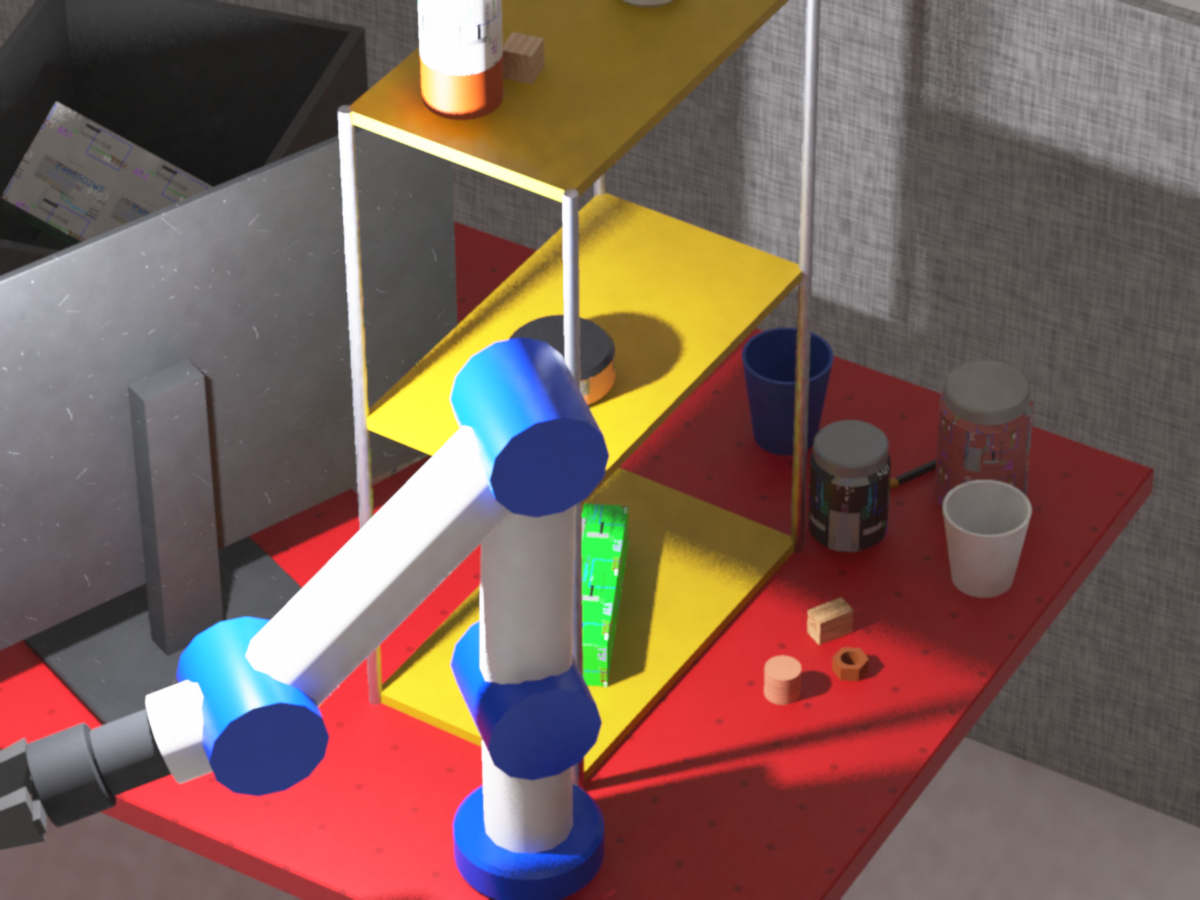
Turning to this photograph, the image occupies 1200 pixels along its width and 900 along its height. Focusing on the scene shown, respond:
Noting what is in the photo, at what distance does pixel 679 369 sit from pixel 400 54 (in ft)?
3.44

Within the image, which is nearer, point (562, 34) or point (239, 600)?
point (562, 34)

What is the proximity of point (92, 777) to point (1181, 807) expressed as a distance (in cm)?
156.4

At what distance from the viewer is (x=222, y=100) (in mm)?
4077

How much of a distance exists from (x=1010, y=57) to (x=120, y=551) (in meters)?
0.98

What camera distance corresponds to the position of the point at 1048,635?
4.42 m

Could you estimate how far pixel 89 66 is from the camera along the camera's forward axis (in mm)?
4102

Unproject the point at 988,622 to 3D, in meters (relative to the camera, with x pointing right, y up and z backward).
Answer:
(0.324, -0.144, -3.694)

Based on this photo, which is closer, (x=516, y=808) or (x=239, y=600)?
(x=516, y=808)

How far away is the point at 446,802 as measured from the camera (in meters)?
3.53

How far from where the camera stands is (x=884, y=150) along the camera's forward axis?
164.27 inches

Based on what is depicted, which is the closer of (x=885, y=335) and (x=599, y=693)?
(x=599, y=693)

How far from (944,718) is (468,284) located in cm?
70.6

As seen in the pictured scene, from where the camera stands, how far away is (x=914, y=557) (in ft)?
12.33

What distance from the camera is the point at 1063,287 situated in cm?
415.3

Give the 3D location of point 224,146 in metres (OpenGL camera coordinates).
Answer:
(-0.348, 0.281, -4.111)

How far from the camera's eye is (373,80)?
4478 millimetres
